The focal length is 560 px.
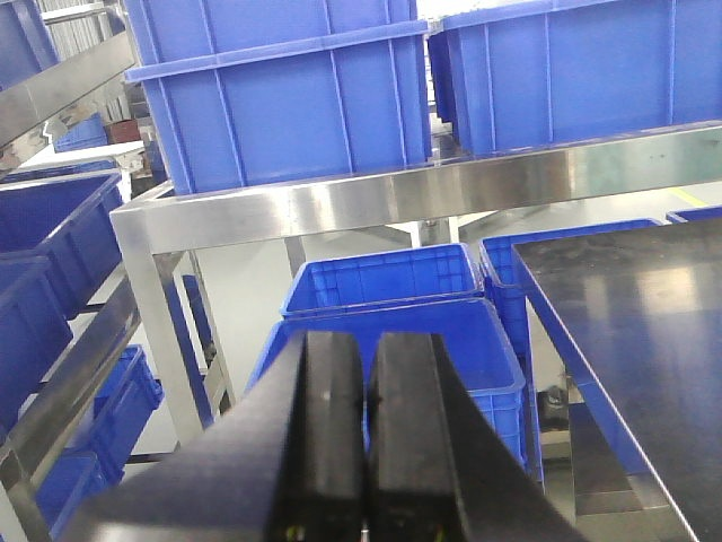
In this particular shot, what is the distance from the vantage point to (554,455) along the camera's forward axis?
671mm

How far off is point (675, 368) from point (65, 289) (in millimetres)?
1007

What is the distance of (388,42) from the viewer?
2.009 ft

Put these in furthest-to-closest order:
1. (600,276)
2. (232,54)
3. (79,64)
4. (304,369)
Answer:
(79,64)
(232,54)
(600,276)
(304,369)

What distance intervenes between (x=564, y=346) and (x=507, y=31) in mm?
363

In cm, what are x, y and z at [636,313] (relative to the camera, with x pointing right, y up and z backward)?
(22.9, -5.5, -45.0)

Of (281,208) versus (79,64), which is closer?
(281,208)

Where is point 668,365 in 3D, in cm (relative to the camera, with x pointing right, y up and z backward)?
(21.4, -8.1, -37.9)

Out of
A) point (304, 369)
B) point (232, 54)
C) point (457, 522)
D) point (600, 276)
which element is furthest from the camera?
point (232, 54)

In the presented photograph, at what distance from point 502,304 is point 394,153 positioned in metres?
0.58

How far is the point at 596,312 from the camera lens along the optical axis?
0.46 m

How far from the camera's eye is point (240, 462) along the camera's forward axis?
71 mm

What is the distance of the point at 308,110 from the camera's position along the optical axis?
2.130 ft

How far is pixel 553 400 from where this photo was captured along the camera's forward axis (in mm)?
642

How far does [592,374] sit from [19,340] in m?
0.88

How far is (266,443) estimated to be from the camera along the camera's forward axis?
0.249 feet

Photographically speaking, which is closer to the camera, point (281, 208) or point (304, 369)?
point (304, 369)

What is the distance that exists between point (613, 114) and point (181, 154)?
509 millimetres

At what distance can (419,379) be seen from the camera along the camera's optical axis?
3.79 inches

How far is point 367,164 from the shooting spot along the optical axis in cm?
66.5

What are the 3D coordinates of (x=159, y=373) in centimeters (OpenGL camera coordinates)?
(-24.3, -16.4, -71.3)

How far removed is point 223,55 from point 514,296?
0.75 m
